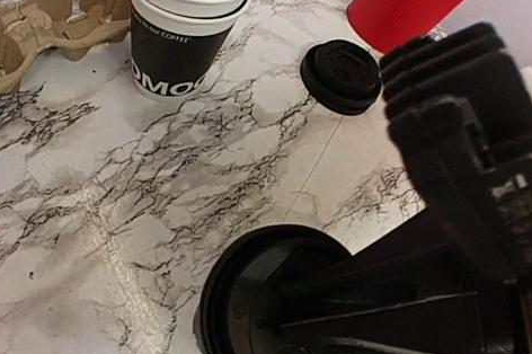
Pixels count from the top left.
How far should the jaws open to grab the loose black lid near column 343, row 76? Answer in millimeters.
85 millimeters
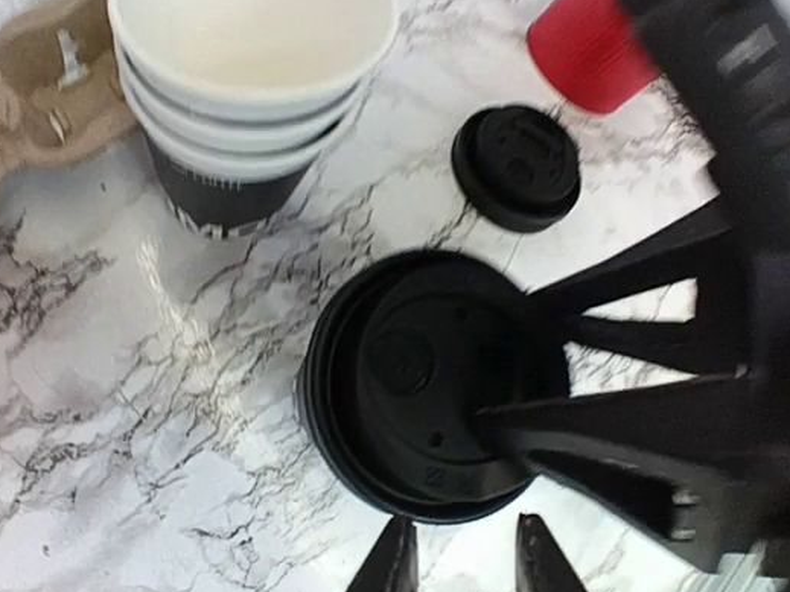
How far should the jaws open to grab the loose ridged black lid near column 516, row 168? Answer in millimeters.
87 millimeters
